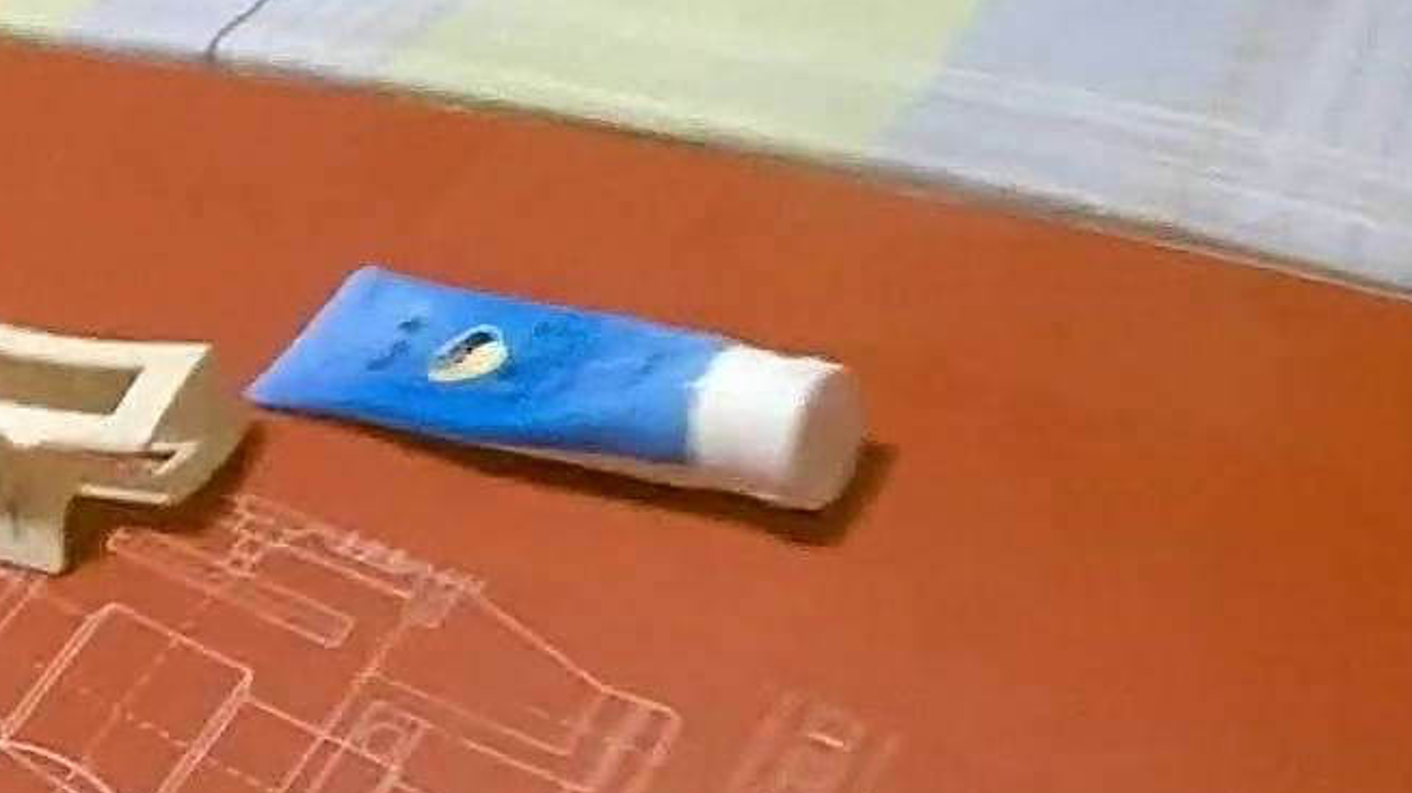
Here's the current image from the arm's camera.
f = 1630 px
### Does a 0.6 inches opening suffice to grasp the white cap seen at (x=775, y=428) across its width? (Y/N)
N

